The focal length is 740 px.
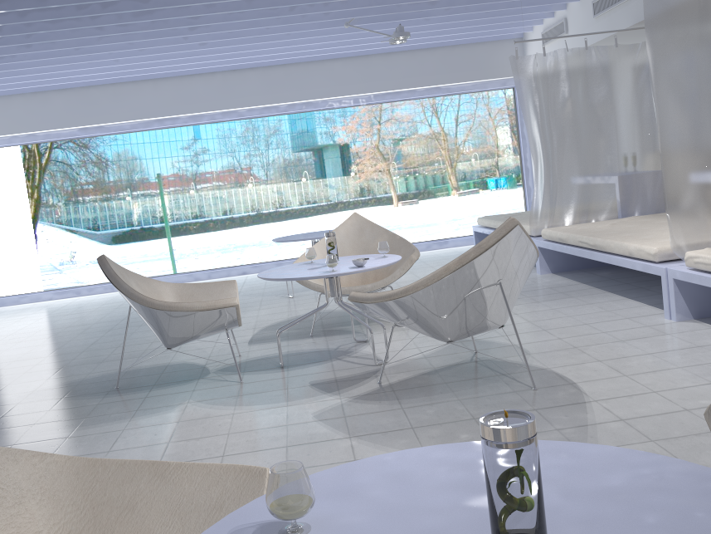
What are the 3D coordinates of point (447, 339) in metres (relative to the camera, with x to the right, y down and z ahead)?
(0.42, 0.33, 3.36)

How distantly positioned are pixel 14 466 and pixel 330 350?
3.03 meters

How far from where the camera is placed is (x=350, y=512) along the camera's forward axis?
105 centimetres

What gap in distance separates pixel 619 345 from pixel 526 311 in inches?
44.8

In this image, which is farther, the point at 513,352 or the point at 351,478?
the point at 513,352

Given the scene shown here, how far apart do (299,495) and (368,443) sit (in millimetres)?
1872

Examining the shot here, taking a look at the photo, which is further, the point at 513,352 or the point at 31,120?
the point at 31,120

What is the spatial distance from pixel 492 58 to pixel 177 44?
3949 millimetres

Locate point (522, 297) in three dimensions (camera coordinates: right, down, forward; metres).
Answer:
(1.21, 0.22, 5.37)

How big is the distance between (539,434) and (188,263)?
27.9 ft

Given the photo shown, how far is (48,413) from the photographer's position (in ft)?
12.5

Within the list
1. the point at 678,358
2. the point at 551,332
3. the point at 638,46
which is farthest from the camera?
the point at 638,46

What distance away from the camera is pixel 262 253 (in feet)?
35.1

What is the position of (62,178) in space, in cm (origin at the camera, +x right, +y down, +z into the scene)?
(-414, -124, 1033)

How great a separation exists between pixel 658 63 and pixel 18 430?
12.5 feet

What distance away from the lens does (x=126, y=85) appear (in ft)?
28.1

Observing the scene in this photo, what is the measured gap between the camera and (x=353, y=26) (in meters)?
6.82

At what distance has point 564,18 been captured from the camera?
7.53 m

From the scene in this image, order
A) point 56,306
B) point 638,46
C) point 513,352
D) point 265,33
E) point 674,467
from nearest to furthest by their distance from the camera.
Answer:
point 674,467
point 513,352
point 638,46
point 265,33
point 56,306

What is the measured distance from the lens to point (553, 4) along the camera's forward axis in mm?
7481

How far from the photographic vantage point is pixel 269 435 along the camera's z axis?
10.0 ft

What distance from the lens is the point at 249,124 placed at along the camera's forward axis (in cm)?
1048

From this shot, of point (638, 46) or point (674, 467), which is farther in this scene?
point (638, 46)
